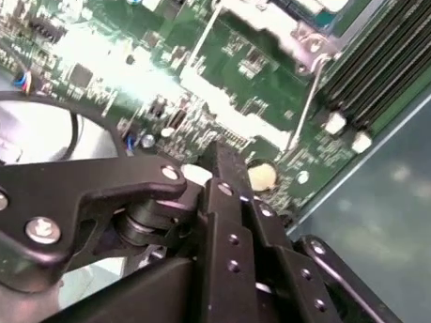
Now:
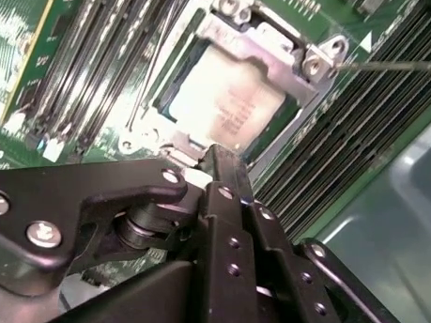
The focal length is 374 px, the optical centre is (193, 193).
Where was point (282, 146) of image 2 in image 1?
[377, 7]
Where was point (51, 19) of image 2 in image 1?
out of view
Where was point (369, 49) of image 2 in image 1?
out of view
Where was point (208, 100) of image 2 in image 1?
out of view
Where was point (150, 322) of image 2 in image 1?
on the gripper
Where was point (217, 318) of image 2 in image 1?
on the gripper
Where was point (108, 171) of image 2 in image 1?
on the gripper
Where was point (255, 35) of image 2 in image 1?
out of view
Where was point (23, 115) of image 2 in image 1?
out of view
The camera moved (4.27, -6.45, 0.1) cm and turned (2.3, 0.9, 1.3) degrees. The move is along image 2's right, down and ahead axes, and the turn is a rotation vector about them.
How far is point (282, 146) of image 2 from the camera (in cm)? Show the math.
Match in image 1: (377, 7)
Lens distortion: small
Without the rotation = (377, 7) rotated by (-2.3, -0.9, -1.3) degrees = (362, 23)
Shift in y = 23 − 146 = -123 px
Pixels from centre = 23 − 193 = -170 px
Depth = (focal length × move down − pixels from centre × move ahead) / shift = (374 × (-6.45) − (-170) × 0.1) / (-123) = (-2412.3 − (-17)) / (-123) = -2395.3 / (-123) = 19.5 cm
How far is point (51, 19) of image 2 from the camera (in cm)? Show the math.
Match in image 1: out of view, so can't triangulate
Estimated depth ≈ 13.8 cm
